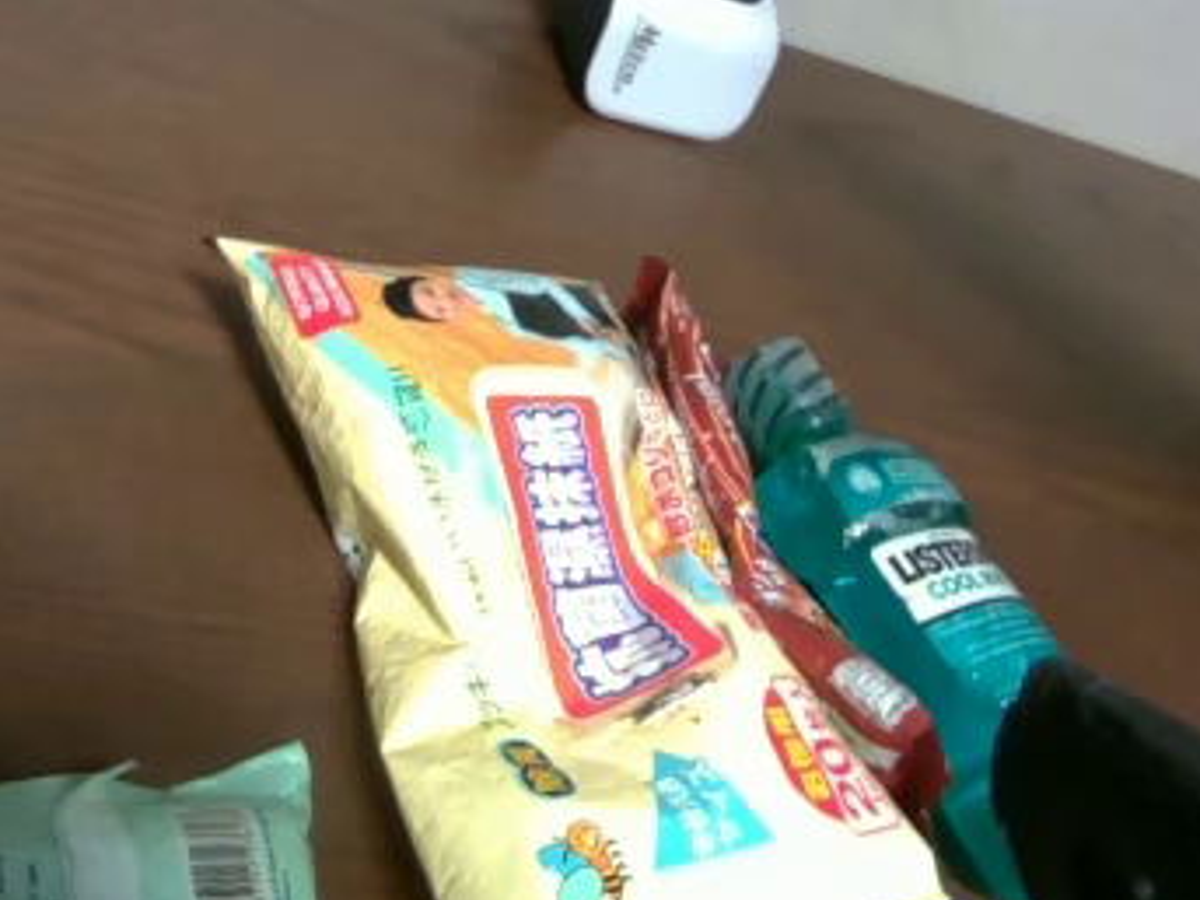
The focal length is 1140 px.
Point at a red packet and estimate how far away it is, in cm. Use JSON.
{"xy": [879, 716], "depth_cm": 27.7}
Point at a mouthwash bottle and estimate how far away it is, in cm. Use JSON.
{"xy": [865, 513], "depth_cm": 32.4}
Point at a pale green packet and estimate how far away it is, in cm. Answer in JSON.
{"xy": [78, 859], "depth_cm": 19.2}
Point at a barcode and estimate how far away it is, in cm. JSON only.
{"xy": [218, 828], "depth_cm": 20.7}
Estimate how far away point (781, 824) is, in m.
0.238
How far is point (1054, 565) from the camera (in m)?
0.403
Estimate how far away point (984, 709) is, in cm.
28.8
